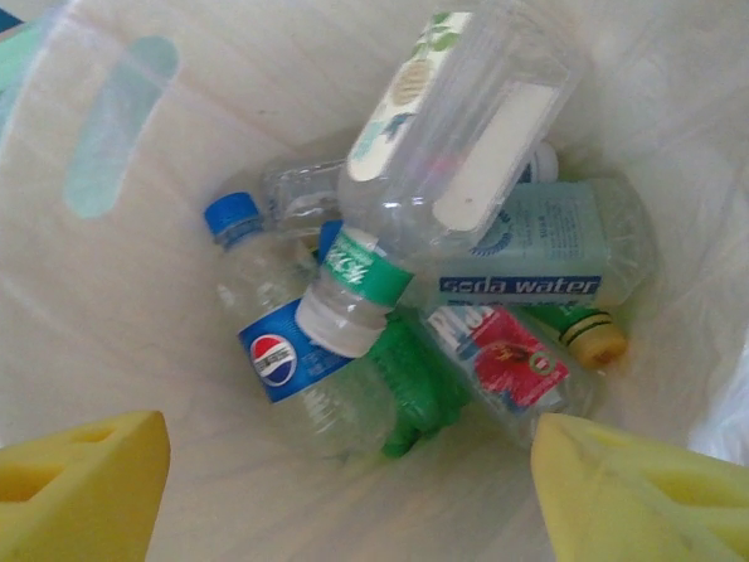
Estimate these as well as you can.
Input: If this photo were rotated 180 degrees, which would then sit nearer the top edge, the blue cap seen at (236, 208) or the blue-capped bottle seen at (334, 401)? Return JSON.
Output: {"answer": "the blue-capped bottle"}
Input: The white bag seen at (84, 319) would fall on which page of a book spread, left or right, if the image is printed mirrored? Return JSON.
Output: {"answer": "right"}
